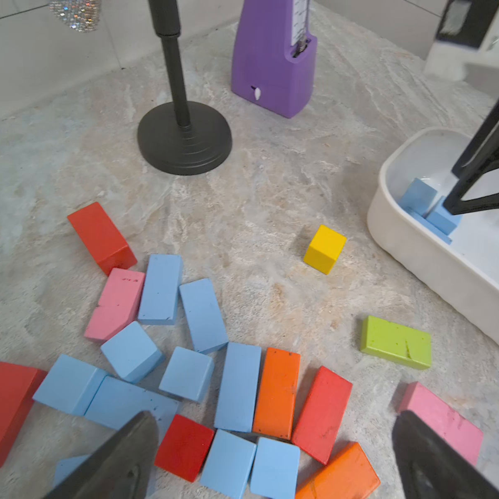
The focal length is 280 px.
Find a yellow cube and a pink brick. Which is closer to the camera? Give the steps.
Yellow cube: pixel (326, 248), depth ≈ 26.3 cm
Pink brick: pixel (113, 302), depth ≈ 22.9 cm
Compare the depths: 22.9 < 26.3
Answer: pink brick
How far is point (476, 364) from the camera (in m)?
0.26
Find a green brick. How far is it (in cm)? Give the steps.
Position in the image: (395, 342)
Endpoints: (389, 360), (400, 325)
Size in the image = √((400 - 389)² + (360 - 325)²) = 37 px
Physical size ≈ 3.1 cm
Depth = focal length · physical size / size in the image = 280 · 3.1 / 37 = 23.5 cm
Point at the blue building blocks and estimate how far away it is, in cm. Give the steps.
Position in the image: (202, 315)
Endpoints: (194, 281), (213, 351)
Size in the image = √((213 - 194)² + (351 - 281)²) = 73 px
Physical size ≈ 5.9 cm
Depth = focal length · physical size / size in the image = 280 · 5.9 / 73 = 22.6 cm
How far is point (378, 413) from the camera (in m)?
0.23
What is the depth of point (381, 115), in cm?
41.8
